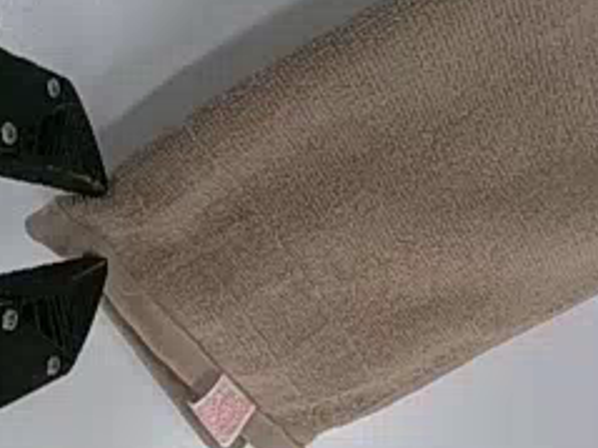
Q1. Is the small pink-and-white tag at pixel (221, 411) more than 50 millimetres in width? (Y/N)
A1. N

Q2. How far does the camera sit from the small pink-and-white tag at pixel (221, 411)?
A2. 9.9 inches

